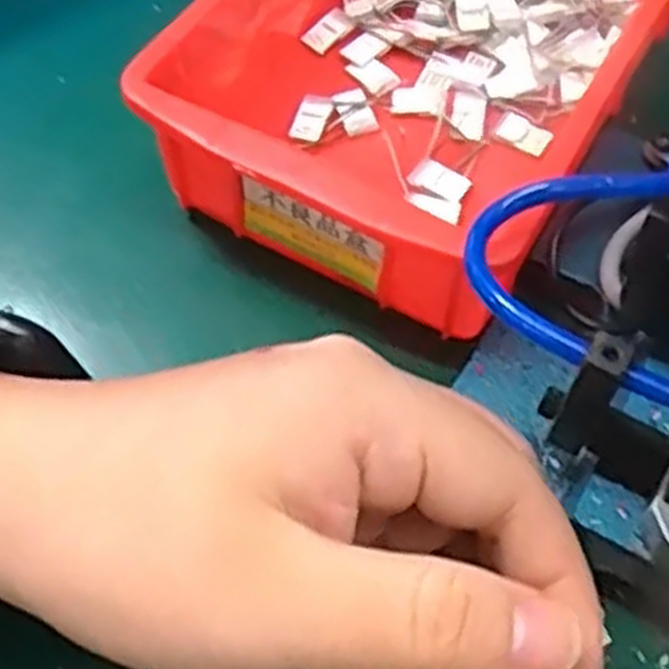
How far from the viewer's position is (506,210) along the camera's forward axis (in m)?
0.253

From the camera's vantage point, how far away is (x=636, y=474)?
257 mm

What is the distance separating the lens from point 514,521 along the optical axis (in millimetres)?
202

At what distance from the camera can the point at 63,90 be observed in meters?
0.368

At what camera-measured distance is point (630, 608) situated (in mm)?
278

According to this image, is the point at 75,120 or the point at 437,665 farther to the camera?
the point at 75,120

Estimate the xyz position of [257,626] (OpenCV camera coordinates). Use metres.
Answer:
(-0.014, 0.053, 0.179)

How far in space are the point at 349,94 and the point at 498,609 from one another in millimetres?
221

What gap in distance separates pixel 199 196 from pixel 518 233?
0.114m

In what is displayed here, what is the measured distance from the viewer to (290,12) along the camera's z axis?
1.202 ft

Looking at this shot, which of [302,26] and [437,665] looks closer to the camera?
[437,665]

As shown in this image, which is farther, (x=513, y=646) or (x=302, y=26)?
(x=302, y=26)

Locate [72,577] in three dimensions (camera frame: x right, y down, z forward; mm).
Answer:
(-49, 46, 187)

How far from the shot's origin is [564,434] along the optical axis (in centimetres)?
26.0

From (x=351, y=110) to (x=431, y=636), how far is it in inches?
8.80

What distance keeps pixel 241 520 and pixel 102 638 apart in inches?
1.44

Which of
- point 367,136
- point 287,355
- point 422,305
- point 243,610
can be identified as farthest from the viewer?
point 367,136

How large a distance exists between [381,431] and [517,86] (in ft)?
0.681

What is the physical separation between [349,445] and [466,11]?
0.771ft

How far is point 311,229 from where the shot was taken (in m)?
0.311

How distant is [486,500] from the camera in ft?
0.655

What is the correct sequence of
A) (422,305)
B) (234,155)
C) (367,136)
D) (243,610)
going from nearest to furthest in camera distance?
(243,610), (234,155), (422,305), (367,136)

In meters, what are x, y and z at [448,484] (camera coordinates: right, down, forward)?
(0.023, 0.030, 0.196)
